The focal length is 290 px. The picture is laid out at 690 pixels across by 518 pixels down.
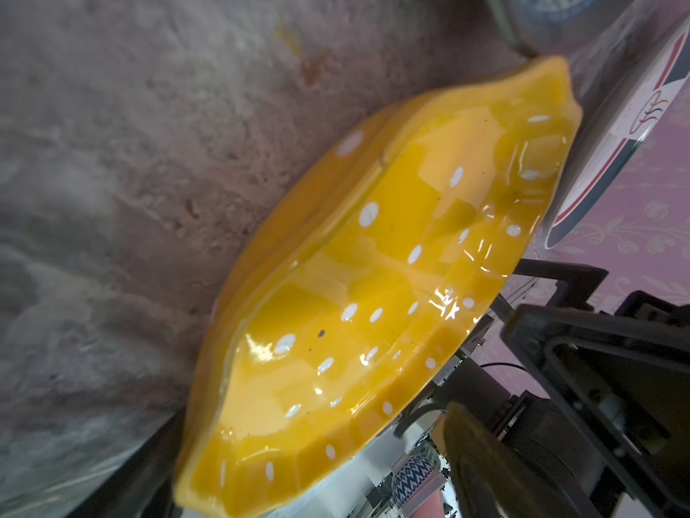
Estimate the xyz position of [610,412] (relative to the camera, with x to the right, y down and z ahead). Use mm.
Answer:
(87, 47, 104)

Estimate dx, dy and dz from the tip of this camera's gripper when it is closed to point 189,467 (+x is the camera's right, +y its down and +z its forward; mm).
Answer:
(-31, 0, -23)

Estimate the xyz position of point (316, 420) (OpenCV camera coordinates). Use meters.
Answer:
(-0.013, 0.067, 0.130)

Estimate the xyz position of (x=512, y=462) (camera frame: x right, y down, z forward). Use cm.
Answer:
(3.9, 4.4, 7.2)

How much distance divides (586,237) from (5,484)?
0.630 m

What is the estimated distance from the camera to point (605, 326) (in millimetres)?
102

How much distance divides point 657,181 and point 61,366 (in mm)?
611

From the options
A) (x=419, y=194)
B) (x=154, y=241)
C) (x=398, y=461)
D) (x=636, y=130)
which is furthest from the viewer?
(x=398, y=461)

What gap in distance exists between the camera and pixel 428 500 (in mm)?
599

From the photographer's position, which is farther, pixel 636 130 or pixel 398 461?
pixel 398 461

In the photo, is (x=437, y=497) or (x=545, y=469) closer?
(x=545, y=469)

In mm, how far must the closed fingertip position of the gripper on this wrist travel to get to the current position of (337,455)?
51

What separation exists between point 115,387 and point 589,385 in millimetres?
146

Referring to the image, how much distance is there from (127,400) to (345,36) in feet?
0.330

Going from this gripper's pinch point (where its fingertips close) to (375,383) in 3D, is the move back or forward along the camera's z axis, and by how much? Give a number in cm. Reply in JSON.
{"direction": "forward", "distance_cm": 5.4}

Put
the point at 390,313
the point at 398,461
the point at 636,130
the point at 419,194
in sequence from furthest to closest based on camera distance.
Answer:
the point at 398,461 → the point at 636,130 → the point at 390,313 → the point at 419,194

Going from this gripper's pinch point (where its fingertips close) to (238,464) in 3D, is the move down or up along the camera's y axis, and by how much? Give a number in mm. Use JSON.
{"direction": "down", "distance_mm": 20}

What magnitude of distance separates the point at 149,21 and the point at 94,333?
5.7 centimetres

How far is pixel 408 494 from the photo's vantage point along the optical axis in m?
0.622

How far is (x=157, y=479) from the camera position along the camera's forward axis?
0.069m

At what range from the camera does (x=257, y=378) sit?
0.093 metres

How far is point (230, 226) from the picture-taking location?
0.222 feet

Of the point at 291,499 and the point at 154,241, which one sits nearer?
the point at 154,241

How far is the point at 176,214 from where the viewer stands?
5.7cm

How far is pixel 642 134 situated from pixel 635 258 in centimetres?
23.0

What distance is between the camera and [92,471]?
80 millimetres

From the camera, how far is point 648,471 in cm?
9.9
